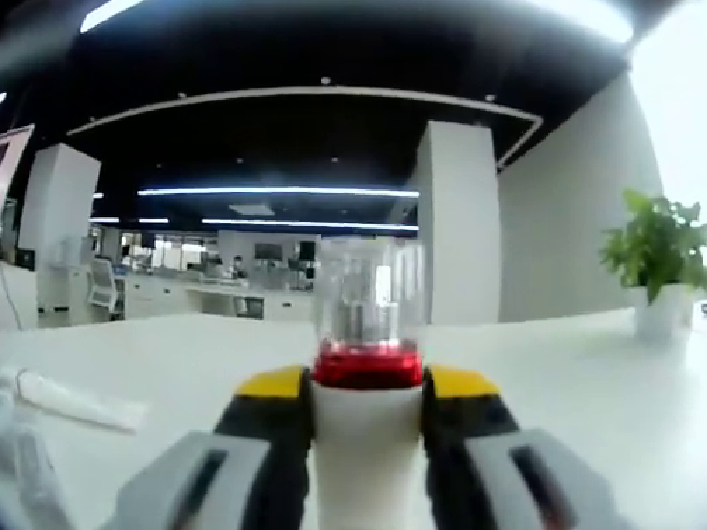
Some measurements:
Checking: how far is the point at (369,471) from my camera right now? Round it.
About 0.1 m.
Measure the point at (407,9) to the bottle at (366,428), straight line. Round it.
2.2 m
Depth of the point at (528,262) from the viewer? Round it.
Estimated at 2.9 m.
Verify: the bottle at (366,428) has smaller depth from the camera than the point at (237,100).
yes
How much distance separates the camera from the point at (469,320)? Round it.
2.6 m, roughly.
